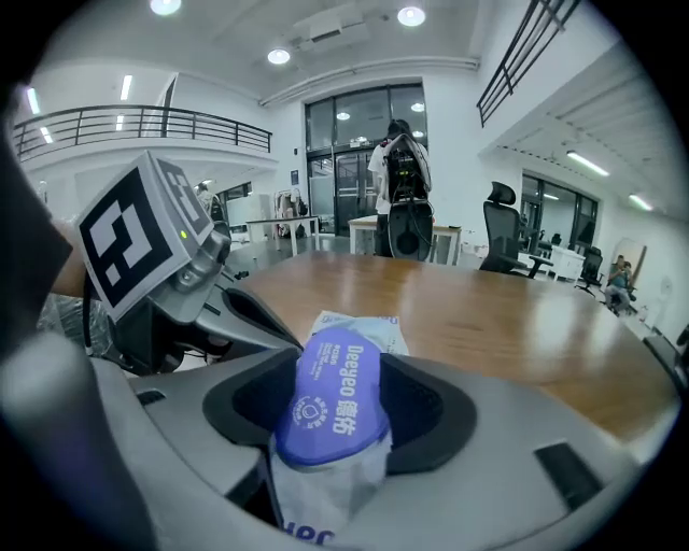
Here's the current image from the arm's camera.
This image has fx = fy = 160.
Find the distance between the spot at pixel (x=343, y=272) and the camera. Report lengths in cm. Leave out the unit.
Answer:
37.7
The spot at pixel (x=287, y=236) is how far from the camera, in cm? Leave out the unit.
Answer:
484.4
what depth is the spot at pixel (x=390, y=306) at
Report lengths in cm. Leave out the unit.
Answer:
24.5
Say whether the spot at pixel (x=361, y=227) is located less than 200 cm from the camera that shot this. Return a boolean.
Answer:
True
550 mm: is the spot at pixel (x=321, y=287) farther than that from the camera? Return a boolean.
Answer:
False
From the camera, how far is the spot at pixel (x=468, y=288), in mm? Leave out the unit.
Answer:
282
